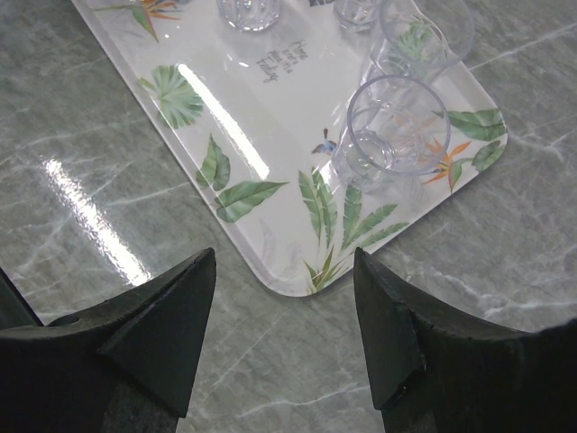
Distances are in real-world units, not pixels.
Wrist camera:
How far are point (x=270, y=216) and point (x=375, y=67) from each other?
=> 199 mm
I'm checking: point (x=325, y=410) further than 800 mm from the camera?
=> nope
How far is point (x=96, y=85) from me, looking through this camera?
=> 355 mm
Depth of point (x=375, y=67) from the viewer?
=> 381 mm
